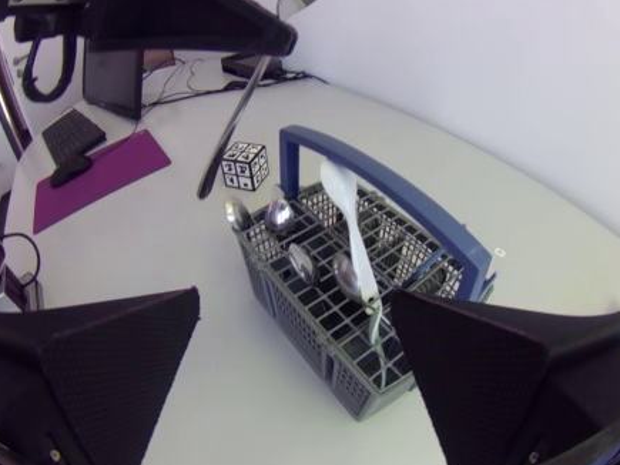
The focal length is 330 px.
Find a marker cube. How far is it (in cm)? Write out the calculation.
Location: (244, 166)
Endpoints: (244, 141), (244, 190)
Size in pixels = 190 - 141 = 49 px
Actual size ~ 8.6 cm
Depth = focal length * actual size / size in pixels = 330 * 8.6 / 49 = 57.9 cm
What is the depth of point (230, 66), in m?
1.08
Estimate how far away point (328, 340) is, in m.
0.23
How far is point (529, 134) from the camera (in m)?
0.53
